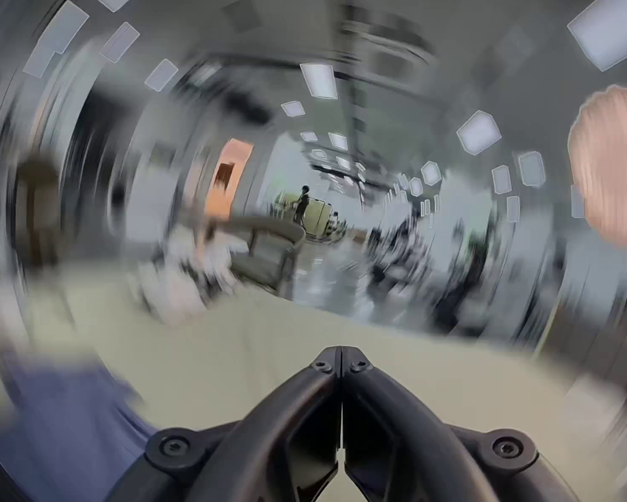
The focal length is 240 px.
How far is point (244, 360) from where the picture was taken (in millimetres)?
546

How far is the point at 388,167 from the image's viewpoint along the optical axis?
7.502 m

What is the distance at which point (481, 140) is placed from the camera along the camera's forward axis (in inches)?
138.93

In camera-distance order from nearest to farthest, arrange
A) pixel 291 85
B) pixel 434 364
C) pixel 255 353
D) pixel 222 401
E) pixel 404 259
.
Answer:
pixel 222 401 < pixel 255 353 < pixel 434 364 < pixel 404 259 < pixel 291 85

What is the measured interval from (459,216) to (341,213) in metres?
3.619

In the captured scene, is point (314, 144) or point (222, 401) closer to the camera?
point (222, 401)

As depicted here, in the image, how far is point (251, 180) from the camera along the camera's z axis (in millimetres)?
7098

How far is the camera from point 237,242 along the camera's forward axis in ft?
6.602

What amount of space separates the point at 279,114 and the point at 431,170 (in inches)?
202.32

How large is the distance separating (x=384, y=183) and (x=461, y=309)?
19.674ft

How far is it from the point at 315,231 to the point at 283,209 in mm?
1222

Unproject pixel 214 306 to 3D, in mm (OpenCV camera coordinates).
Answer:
(-344, 189, 778)

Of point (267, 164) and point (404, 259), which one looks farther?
point (267, 164)

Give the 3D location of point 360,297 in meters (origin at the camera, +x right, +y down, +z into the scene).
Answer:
(0.657, 0.664, 3.345)

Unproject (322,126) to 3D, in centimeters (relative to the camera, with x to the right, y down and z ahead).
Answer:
(20.7, -390.9, 692.4)

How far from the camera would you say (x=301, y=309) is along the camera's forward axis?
1001 mm

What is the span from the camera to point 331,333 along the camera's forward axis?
0.839m

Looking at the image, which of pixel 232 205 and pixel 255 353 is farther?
pixel 232 205

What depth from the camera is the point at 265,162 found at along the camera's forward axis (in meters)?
7.038

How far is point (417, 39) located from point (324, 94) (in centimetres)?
266.1

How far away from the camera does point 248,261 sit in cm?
155.7

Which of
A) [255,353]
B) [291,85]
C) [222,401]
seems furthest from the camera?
[291,85]

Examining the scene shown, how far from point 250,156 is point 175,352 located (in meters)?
7.426
